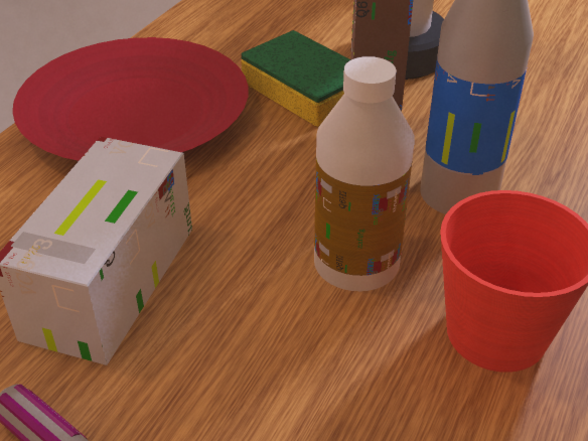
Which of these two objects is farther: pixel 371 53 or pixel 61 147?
pixel 61 147

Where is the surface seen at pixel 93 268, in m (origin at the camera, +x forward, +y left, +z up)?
(0.456, 0.115, -0.027)

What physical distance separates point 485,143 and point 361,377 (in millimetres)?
187

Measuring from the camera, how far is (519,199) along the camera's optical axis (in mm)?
492

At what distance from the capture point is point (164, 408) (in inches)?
18.46

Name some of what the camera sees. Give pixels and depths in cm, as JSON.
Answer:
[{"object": "box", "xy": [96, 249], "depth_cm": 46.8}, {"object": "sponge", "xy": [297, 75], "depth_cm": 69.2}, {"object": "plate", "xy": [131, 97], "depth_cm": 71.5}, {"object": "cup", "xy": [515, 260], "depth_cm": 51.4}]

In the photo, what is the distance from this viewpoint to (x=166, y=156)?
1.760 ft

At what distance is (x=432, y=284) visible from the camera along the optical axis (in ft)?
1.79

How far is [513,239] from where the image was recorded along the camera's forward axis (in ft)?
1.66

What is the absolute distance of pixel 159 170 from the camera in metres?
0.53

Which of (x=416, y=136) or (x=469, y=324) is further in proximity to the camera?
(x=416, y=136)

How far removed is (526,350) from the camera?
470mm

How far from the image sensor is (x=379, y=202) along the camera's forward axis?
0.49m

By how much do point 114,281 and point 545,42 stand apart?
525 mm

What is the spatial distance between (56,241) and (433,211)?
0.910 feet

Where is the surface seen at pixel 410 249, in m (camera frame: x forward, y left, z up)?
(0.571, -0.083, -0.020)

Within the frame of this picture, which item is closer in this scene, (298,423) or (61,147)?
(298,423)

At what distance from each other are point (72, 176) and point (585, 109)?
0.45 m
